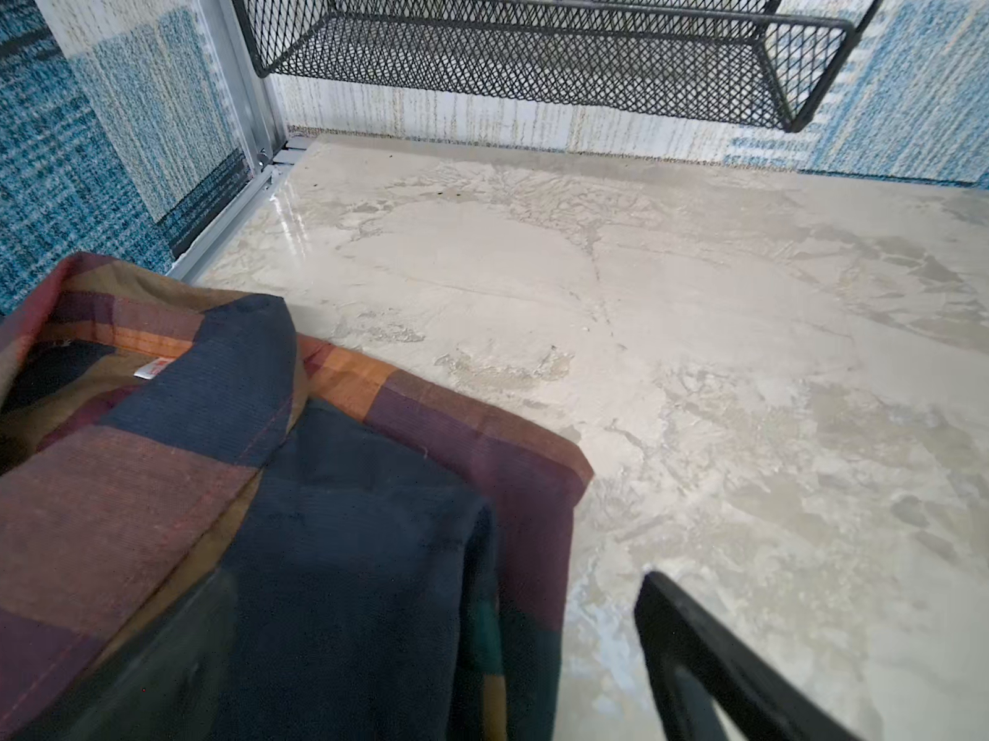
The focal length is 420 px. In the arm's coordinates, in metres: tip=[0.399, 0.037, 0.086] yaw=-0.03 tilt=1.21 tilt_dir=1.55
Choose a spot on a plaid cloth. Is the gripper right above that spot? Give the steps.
Plaid cloth: at (71, 480)
Spot straight below the gripper: (432, 625)
Offset right in the image: about -0.103 m
Offset up in the image: about 0.032 m
Image right, in the arm's axes = (cos(yaw), sin(yaw)) = (cos(-0.03), sin(-0.03)) = (1.000, -0.030)
Image up, in the arm's axes = (-sin(yaw), cos(yaw)) = (0.030, 1.000)
Move = offset right * image right + offset up * image up = -0.103 * (1.000, -0.030) + 0.032 * (0.030, 1.000) = (-0.102, 0.035) m
New position = tip + move = (0.399, 0.037) + (-0.102, 0.035) = (0.297, 0.072) m
Distance to move = sqrt((-0.102)^2 + 0.035^2) = 0.108 m
Lined up (within 0.02 m)? 0.108 >= 0.02, so no
